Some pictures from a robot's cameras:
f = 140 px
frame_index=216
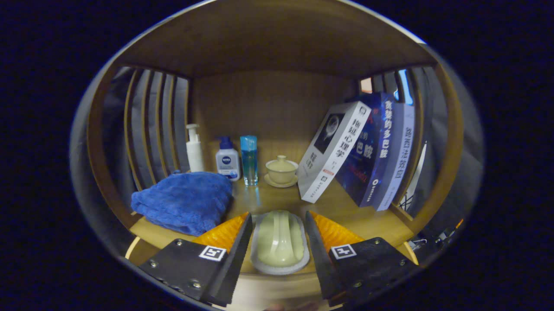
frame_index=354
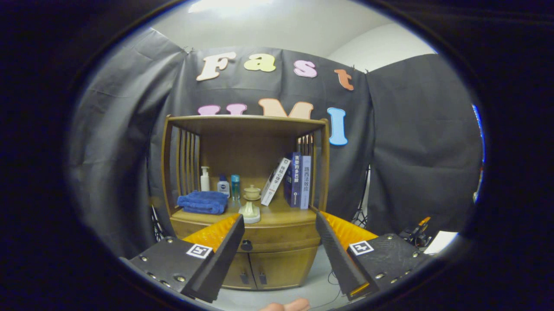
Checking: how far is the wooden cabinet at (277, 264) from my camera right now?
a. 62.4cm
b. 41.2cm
b
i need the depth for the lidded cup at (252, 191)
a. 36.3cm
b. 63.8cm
b
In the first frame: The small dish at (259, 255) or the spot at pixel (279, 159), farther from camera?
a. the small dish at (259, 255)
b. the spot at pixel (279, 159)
b
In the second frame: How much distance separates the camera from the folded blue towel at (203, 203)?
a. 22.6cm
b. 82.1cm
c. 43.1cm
c
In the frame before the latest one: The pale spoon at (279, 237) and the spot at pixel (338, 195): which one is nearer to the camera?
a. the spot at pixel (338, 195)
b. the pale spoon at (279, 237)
b
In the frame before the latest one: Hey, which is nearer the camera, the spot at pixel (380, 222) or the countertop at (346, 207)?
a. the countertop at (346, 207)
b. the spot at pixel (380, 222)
b
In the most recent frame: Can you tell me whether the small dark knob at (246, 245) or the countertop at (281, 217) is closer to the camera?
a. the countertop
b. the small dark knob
b
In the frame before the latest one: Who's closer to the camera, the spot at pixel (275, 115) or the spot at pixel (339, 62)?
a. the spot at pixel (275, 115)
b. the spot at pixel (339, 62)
b
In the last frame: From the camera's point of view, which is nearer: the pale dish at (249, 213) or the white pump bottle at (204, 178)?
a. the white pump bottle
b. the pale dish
b
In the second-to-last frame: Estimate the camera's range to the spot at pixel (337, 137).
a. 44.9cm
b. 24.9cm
b
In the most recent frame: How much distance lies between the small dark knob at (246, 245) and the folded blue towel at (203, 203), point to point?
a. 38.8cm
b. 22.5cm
b
